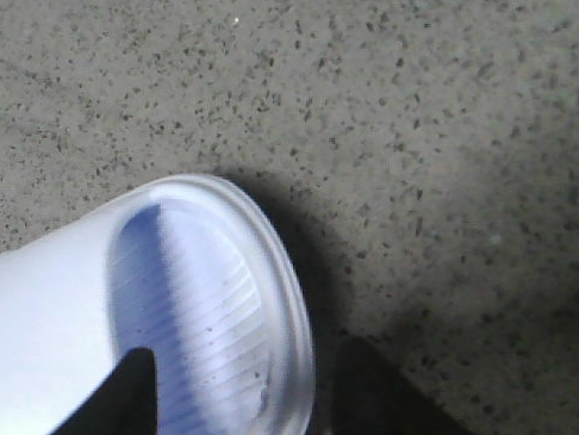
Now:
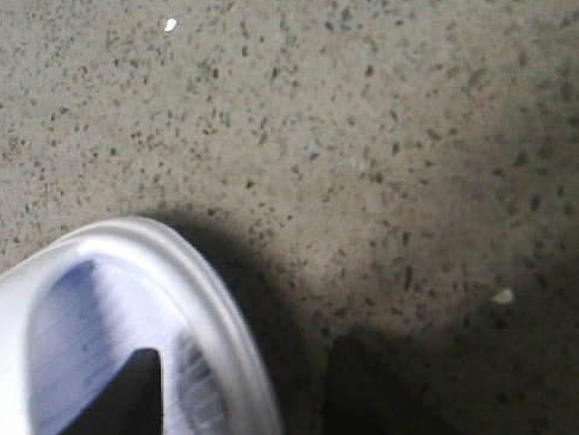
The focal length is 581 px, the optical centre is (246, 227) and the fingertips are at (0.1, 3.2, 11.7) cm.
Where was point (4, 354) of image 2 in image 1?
[91, 269]
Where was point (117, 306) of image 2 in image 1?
[177, 245]
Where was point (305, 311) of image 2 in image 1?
[332, 254]
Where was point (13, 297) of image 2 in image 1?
[96, 229]
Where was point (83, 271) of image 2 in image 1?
[155, 211]
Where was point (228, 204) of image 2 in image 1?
[274, 168]
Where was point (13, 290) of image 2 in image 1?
[95, 223]
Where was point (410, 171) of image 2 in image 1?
[426, 141]
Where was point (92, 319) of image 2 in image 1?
[154, 256]
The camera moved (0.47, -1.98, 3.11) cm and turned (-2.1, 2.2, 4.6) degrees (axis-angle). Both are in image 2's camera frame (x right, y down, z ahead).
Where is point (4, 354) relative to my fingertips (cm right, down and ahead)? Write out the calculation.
Match in image 1: (91, 269)
Lens distortion: small
With the camera's turn undone = (91, 269) rotated by (2.1, -2.2, -4.6) degrees = (70, 261)
Shift in y = 261 - 354 = -93 px
Pixels from centre = 261 - 227 = 34 px
Depth = (focal length * move down - pixels from centre * move ahead) / shift = (581 * (-1.98) - 34 * 3.11) / (-93) = (-1150.38 - 105.74) / (-93) = -1256.12 / (-93) = 13.5 cm
Right of the camera = (x - centre x) * depth / focal length = (4 - 246) * 13.5 / 581 = -5.6 cm
Down from the camera = (y - centre y) * depth / focal length = (354 - 227) * 13.5 / 581 = 3.0 cm
From the fingertips = (right, down, depth) - fingertips = (-5.6, 3.0, 13.5) - (0.1, 3.2, 11.7) = (-5.7, -0.2, 1.8) cm
Is that point where the fingertips would close? no
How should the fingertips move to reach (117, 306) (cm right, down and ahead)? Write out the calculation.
Match in image 1: (177, 245)
Lens distortion: small
With the camera's turn undone = (177, 245) rotated by (2.1, -2.2, -4.6) degrees = (155, 230)
Shift in y = 230 - 306 = -76 px
Pixels from centre = 230 - 227 = 3 px
Depth = (focal length * move down - pixels from centre * move ahead) / shift = (581 * (-1.98) - 3 * 3.11) / (-76) = (-1150.38 - 9.33) / (-76) = -1159.71 / (-76) = 15.3 cm
Right of the camera = (x - centre x) * depth / focal length = (117 - 246) * 15.3 / 581 = -3.4 cm
Down from the camera = (y - centre y) * depth / focal length = (306 - 227) * 15.3 / 581 = 2.1 cm
From the fingertips = (right, down, depth) - fingertips = (-3.4, 2.1, 15.3) - (0.1, 3.2, 11.7) = (-3.5, -1.1, 3.6) cm
Is that point where the fingertips would close? no
